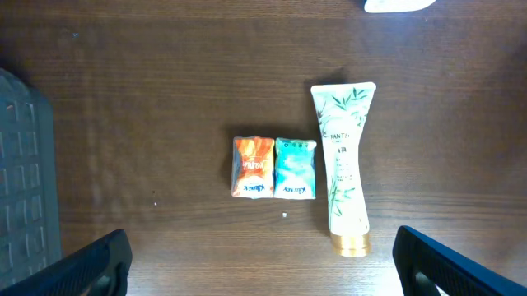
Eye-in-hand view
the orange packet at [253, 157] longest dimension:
76 millimeters.
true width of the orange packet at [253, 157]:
51 millimeters.
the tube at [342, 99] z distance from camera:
324 millimeters.
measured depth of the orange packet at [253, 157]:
327 millimeters.
